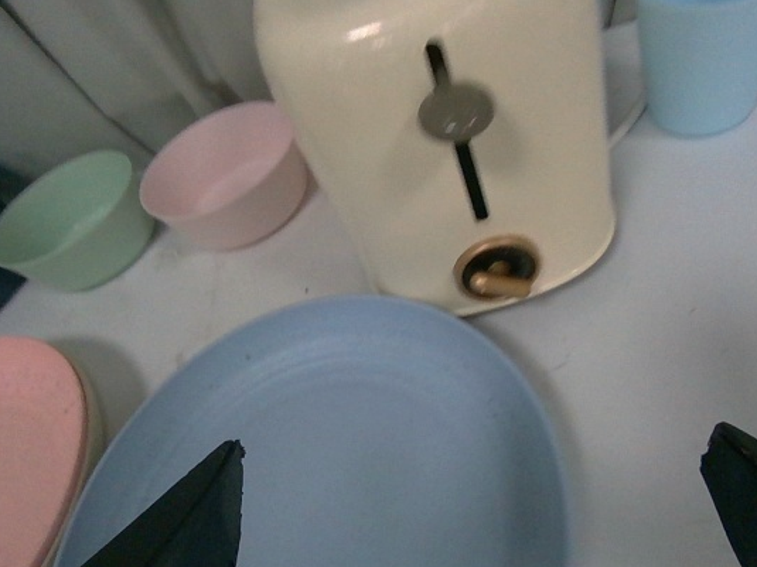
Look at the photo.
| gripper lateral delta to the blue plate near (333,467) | 1.6in to the left |
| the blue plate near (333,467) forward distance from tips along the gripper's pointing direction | 4.6in |
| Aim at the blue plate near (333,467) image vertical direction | Down |
